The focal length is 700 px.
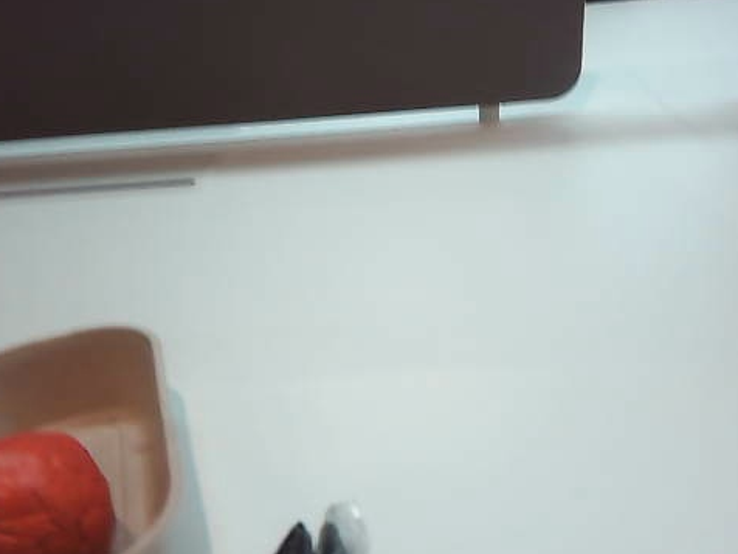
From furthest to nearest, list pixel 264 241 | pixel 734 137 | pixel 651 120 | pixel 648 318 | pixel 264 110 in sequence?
pixel 264 110 → pixel 651 120 → pixel 734 137 → pixel 264 241 → pixel 648 318

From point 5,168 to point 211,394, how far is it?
0.568 meters

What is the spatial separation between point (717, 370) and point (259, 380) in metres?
0.262

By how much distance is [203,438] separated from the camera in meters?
0.386

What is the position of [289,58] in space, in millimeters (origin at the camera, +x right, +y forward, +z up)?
(-89, 788, 245)

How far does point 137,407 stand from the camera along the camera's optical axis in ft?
1.313

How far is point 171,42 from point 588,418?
62.7cm

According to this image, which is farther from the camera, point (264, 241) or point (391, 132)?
point (391, 132)

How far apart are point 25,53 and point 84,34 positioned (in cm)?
7.4

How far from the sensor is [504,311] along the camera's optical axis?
467 millimetres

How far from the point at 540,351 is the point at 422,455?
0.361ft

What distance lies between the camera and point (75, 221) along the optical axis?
675 mm

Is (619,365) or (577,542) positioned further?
(619,365)

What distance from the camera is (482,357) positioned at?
16.70 inches

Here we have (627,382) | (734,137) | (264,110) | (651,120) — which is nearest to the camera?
(627,382)

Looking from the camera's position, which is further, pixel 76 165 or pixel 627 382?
pixel 76 165

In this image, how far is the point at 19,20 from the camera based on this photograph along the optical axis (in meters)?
0.776

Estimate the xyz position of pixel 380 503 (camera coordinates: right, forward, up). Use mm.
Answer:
(6, 333, -106)

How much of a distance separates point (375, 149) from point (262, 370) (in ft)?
1.312

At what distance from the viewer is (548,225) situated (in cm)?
57.0

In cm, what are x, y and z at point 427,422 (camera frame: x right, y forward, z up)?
(3.1, 37.9, -7.8)

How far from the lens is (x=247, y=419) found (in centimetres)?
39.6

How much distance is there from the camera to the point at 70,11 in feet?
2.520
